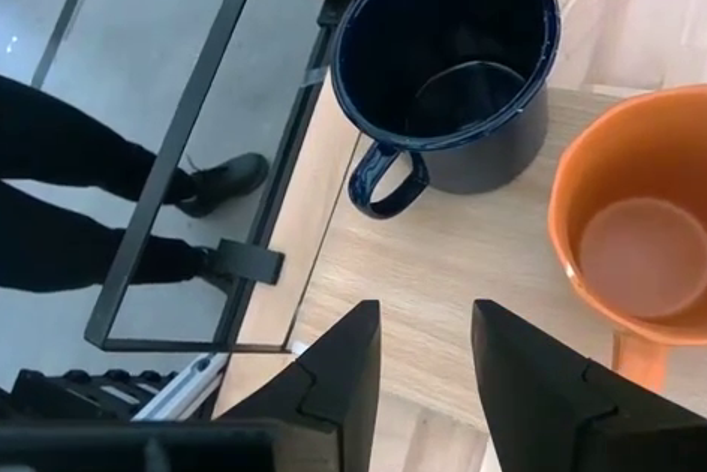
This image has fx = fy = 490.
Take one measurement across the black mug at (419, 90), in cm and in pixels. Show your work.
Real size ≈ 9.1 cm
Edges: (333, 90), (545, 90)
Size in the image = 545 − 333 = 212 px
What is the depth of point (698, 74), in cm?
29.4
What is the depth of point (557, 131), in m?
0.273
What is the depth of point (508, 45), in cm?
25.4
